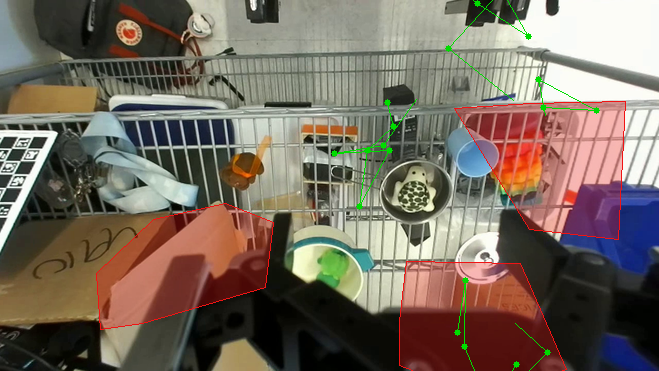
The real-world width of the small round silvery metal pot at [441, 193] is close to 100 mm.
